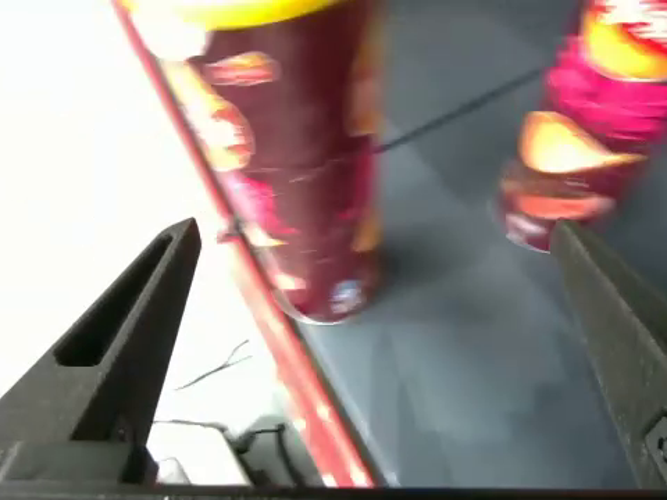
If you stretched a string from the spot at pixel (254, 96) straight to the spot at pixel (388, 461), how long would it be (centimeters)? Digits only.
19
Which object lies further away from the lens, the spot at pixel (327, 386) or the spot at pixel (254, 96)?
spot at pixel (327, 386)
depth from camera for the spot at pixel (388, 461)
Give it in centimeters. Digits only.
23
